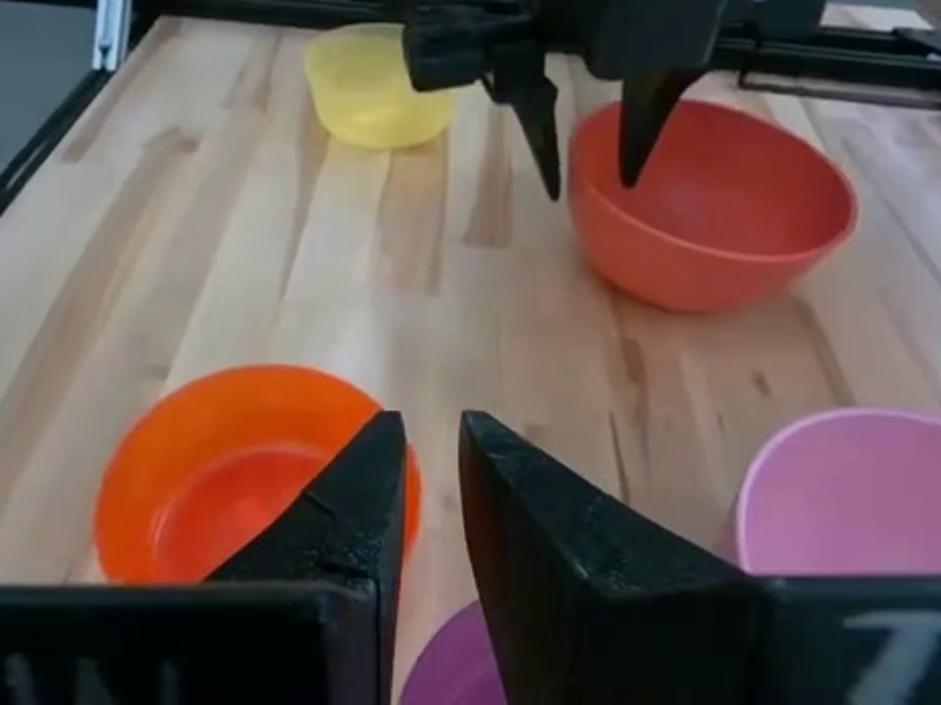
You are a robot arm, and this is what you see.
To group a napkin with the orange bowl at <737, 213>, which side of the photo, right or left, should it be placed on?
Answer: Right
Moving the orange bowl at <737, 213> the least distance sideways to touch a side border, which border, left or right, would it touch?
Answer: Right
